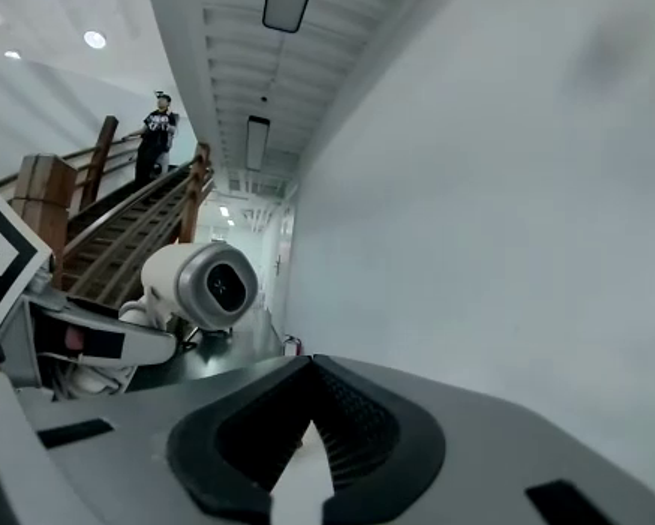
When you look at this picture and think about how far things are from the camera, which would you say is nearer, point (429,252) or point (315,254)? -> point (429,252)
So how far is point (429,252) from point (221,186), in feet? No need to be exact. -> 14
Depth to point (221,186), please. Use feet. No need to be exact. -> 13
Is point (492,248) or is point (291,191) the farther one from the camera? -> point (291,191)
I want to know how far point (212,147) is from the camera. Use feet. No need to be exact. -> 8
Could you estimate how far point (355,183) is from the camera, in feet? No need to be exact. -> 4
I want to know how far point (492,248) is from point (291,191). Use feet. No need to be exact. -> 10
